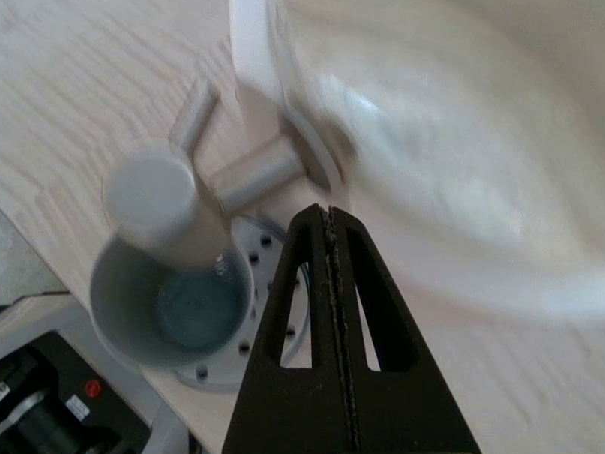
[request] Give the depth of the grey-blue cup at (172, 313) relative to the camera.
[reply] The depth is 0.324 meters.
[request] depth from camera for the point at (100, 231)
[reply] I'd estimate 0.382 meters.
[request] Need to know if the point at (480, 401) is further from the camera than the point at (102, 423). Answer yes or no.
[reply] no
